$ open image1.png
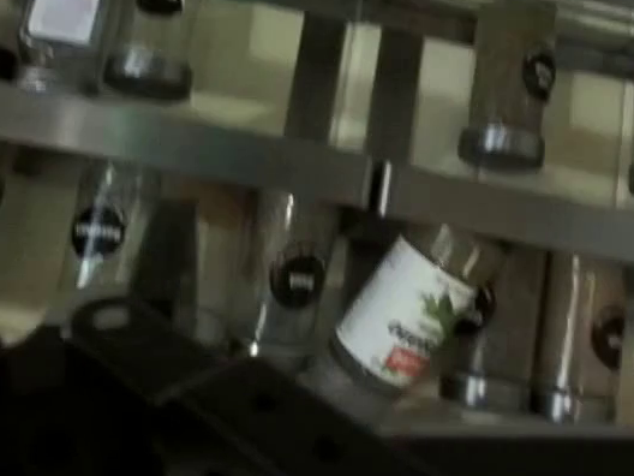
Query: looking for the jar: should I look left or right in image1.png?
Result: Right
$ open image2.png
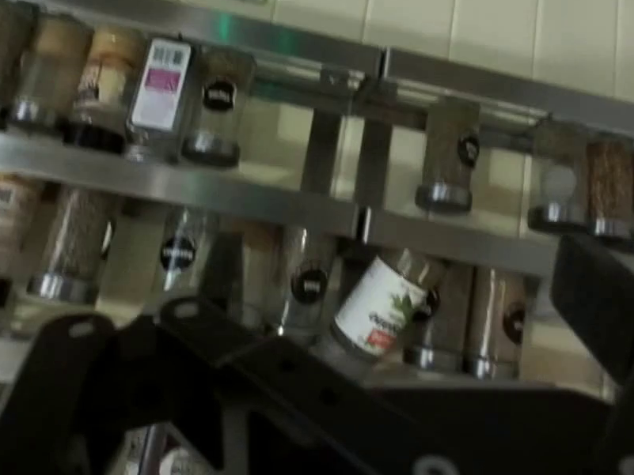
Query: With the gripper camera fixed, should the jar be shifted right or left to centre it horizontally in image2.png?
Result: Left
